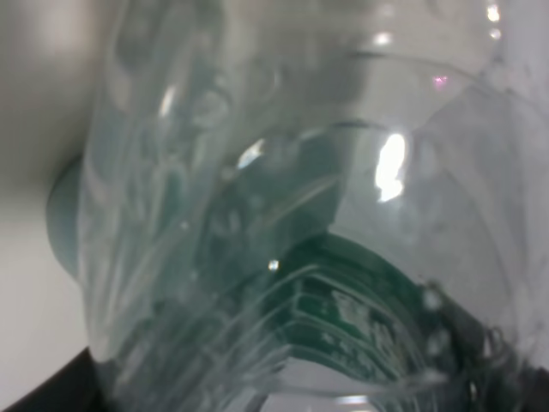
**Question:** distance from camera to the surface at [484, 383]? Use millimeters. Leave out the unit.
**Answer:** 108

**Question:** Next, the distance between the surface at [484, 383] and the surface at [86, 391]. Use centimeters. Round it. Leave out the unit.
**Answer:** 8

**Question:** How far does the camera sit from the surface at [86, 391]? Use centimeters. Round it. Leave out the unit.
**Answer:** 10

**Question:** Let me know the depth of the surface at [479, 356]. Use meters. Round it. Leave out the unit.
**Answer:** 0.11

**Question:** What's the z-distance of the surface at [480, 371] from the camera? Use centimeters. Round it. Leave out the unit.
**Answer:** 11

